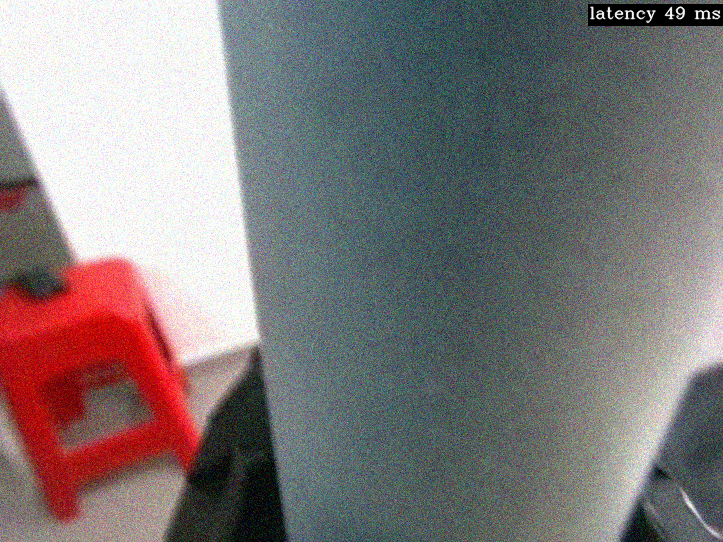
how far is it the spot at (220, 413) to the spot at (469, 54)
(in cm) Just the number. 7.0
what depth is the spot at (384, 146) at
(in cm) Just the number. 4.5
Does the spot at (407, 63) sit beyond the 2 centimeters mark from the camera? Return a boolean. true
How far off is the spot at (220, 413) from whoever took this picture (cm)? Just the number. 8.1
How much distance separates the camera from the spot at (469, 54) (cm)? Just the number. 4.1
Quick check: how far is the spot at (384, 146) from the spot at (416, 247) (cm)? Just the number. 1.1
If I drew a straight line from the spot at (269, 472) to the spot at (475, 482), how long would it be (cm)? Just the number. 2.9
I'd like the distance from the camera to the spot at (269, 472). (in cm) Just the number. 6.5
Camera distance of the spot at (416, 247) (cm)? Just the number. 4.7
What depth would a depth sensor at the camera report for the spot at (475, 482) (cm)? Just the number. 5.3
